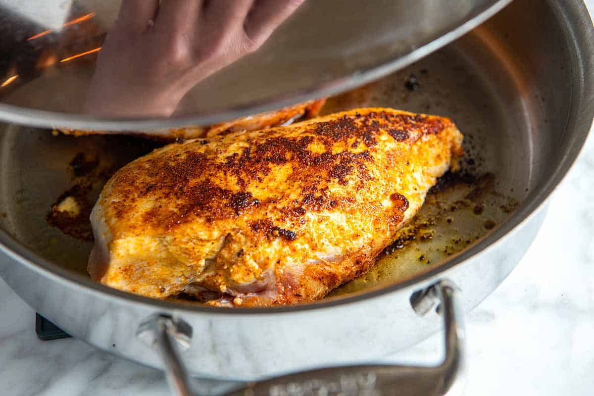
### From the image, estimate how long the seared chicken breast at [270, 206] really is. Report lengths in mm. Reply in plain English.
Probably 175 millimeters.

### What is the depth value of the seared chicken breast at [270, 206]? Report lengths in mm. Reply in plain English.
422 millimeters or so.

